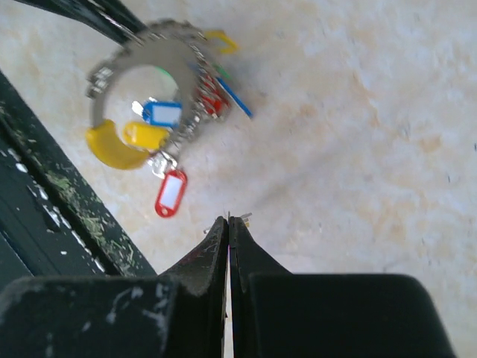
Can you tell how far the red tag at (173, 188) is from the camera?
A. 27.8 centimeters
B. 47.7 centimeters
A. 27.8 centimeters
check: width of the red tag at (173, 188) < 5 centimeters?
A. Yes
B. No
A. Yes
